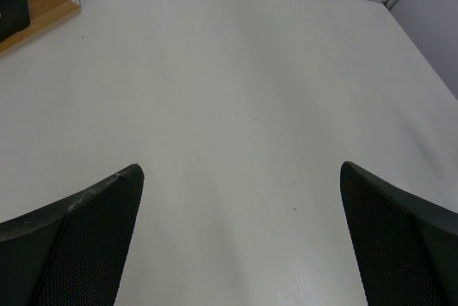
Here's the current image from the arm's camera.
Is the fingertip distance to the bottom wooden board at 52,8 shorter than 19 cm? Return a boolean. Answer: false
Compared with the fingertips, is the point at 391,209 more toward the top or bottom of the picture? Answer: bottom
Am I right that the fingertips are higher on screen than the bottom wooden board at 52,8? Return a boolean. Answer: false
